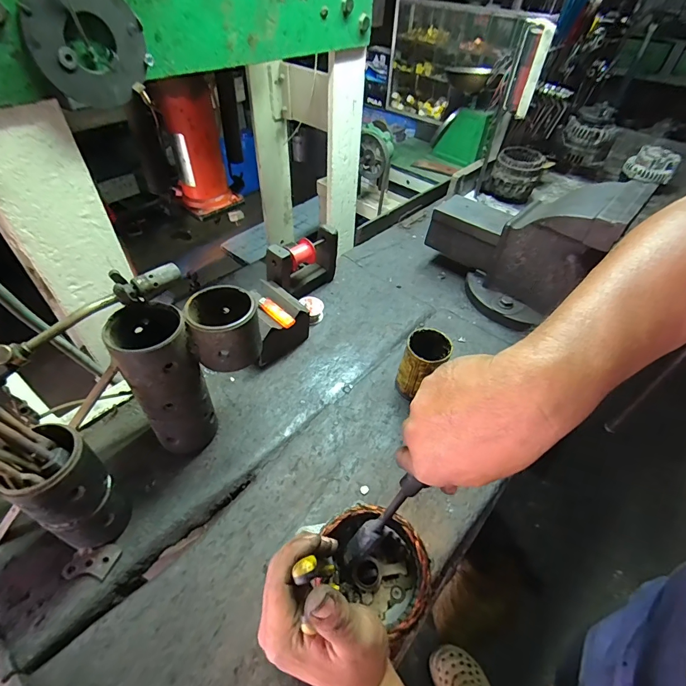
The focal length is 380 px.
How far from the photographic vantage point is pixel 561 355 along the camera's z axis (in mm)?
248

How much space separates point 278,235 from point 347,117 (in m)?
0.55

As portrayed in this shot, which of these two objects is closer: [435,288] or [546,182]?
[435,288]

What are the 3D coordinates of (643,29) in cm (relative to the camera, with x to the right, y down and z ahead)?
(130.3, -135.6, 164.2)

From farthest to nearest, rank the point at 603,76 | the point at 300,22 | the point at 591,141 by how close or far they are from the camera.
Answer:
the point at 603,76 → the point at 591,141 → the point at 300,22

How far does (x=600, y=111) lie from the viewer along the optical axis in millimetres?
1180

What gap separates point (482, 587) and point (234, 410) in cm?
102.2

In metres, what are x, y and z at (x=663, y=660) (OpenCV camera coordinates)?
(0.262, 0.260, 0.311)

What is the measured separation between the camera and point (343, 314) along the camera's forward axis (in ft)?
2.73

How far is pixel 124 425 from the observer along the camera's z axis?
1.996ft

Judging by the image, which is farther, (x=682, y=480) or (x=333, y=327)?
(x=682, y=480)

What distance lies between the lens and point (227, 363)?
0.50m

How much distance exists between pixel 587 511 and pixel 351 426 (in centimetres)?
135.4

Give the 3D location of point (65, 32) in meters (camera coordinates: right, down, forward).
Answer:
(-0.333, -0.372, 0.455)

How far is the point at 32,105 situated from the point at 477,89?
1.38m

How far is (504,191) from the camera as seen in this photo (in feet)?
3.78

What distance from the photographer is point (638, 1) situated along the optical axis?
1.37 meters

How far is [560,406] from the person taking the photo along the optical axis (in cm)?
24.2

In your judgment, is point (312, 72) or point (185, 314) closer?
point (185, 314)

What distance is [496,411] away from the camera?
0.839ft

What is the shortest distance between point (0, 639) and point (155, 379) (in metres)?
0.33

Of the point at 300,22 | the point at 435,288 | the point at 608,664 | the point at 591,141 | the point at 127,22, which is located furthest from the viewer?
the point at 591,141

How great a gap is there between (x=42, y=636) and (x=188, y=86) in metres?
0.86
